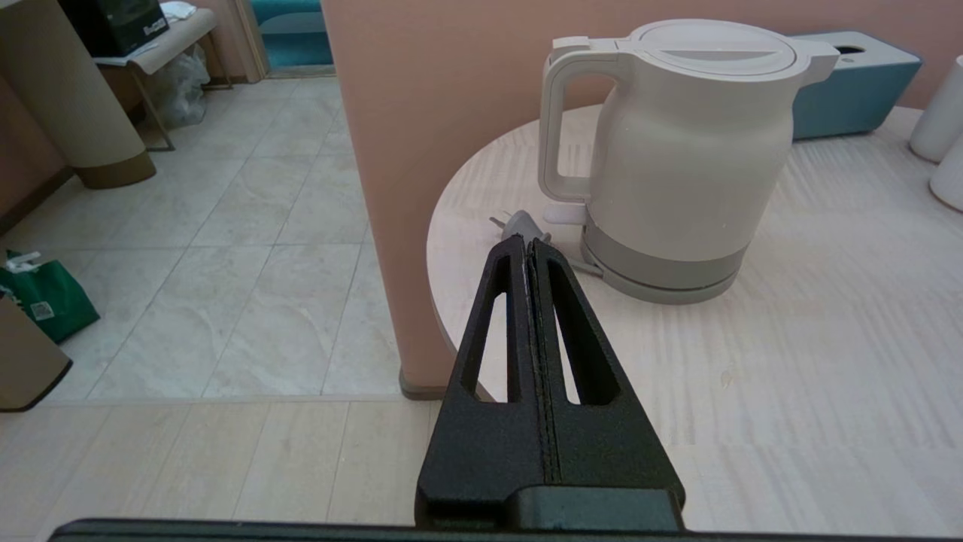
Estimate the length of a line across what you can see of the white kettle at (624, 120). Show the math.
Actual span ≈ 18.4 cm
Edge pixels: (543, 82), (772, 189)
Span in pixels = √((772 - 543)² + (189 - 82)²) = 253 px
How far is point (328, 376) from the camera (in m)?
1.263
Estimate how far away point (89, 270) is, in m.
1.587
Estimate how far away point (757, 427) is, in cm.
32.6
